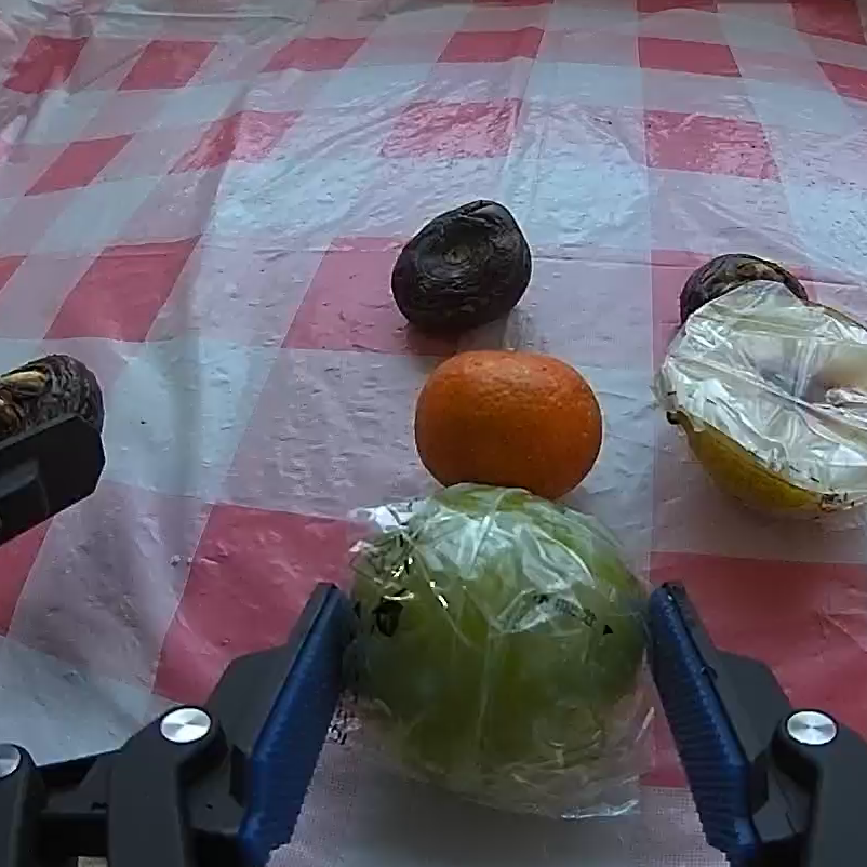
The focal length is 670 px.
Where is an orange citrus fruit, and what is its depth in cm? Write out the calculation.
Pixel: (497, 416)
Edge pixels: (415, 410), (601, 433)
Apparent size = √((601 − 415)² + (433 − 410)²) = 187 px
True size ≈ 4.2 cm
Distance = focal length × true size / apparent size = 670 × 4.2 / 187 = 15.0 cm
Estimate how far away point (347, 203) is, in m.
0.242
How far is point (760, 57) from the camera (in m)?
0.323
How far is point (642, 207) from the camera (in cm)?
22.9
